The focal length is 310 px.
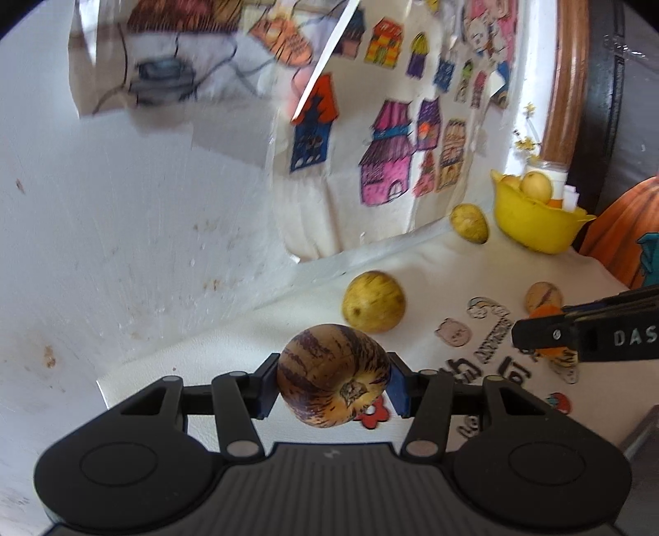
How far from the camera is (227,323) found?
0.810ft

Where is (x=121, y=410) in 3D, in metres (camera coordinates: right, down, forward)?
(-0.059, 0.035, 0.066)

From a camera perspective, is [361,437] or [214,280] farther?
[214,280]

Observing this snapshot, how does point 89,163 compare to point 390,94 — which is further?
point 390,94

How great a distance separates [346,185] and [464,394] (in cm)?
22.4

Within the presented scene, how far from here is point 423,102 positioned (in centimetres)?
27.8

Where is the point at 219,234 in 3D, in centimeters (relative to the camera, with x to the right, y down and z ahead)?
(-8.4, -3.8, 21.4)

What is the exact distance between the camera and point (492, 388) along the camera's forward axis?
0.08 meters

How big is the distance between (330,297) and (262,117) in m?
0.17

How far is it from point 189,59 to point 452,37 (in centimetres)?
30.2

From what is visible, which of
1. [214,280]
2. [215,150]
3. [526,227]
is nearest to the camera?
[215,150]

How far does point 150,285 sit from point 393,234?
10.18 inches

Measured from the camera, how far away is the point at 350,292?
24.0 cm

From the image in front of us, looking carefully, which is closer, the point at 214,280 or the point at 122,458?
the point at 122,458

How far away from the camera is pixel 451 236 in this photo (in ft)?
1.51

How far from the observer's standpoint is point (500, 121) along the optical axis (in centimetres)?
45.0

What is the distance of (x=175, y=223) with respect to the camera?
185mm

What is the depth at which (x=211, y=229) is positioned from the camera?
0.679 feet

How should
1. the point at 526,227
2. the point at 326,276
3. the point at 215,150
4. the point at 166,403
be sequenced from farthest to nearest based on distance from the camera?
1. the point at 526,227
2. the point at 326,276
3. the point at 215,150
4. the point at 166,403

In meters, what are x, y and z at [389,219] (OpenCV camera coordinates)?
(0.063, -0.074, 0.331)

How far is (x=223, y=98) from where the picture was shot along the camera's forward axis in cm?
16.2

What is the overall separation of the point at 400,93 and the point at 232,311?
0.847 ft

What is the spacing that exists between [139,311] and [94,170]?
0.352ft
